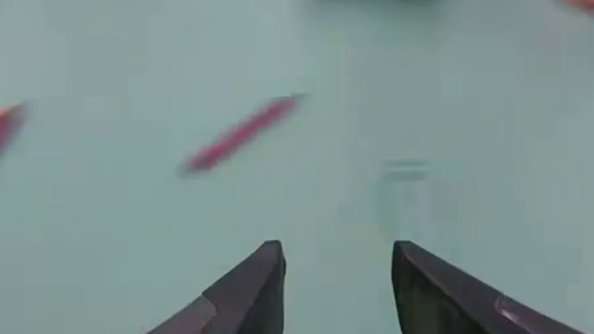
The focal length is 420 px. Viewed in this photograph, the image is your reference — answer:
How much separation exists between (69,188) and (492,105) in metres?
0.306

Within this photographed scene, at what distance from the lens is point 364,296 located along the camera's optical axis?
23.2 cm

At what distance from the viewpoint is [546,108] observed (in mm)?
316

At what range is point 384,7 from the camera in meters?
0.399

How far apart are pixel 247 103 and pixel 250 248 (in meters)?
0.122

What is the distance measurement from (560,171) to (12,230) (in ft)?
1.164

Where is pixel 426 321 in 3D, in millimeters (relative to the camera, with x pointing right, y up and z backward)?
(26, -31, -82)

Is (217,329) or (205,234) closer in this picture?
(217,329)

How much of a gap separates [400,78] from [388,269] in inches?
6.49

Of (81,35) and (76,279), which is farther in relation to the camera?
(81,35)

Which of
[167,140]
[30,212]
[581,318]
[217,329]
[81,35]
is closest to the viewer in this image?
[217,329]

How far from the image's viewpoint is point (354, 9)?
39.9cm

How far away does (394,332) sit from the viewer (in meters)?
0.222

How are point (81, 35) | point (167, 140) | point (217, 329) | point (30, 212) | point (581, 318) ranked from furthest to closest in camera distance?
1. point (81, 35)
2. point (167, 140)
3. point (30, 212)
4. point (581, 318)
5. point (217, 329)

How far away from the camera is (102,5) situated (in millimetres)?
405

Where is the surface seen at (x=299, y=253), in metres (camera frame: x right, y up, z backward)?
(0.002, -0.051, -0.248)

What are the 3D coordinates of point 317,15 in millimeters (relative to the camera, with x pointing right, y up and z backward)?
(19, 138, -394)

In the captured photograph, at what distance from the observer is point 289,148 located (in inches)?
11.72

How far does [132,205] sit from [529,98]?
0.297 meters

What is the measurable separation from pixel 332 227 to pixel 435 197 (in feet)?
0.231

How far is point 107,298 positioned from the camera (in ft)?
0.757

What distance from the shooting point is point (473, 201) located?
26.9 cm
